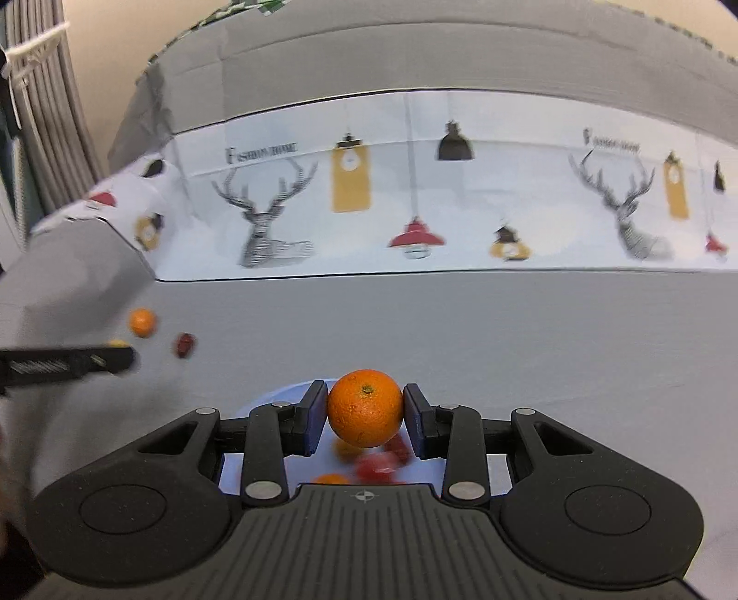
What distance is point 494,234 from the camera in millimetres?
485

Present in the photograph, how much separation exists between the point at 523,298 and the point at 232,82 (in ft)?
1.912

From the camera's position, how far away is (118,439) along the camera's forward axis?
292mm

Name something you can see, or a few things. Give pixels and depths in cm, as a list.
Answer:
- blue plate (281, 393): 30.5 cm

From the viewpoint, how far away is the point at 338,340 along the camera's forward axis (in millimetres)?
383

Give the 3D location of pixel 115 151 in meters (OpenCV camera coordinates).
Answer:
(-0.602, -0.377, 0.612)

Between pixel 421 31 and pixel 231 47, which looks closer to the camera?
pixel 421 31

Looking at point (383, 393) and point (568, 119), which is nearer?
point (383, 393)

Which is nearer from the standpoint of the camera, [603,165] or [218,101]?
[603,165]

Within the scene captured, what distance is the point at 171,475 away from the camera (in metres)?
0.056

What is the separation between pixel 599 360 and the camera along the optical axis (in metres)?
0.309

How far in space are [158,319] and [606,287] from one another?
0.634 metres

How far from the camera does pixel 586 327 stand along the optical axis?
345mm

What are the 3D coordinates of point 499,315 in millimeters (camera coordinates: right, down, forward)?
(155, 9, 380)

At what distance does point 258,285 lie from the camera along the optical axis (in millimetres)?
478

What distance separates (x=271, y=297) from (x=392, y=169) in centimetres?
26.8

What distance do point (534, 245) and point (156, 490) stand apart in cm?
52.2

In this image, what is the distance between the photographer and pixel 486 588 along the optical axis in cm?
3.4
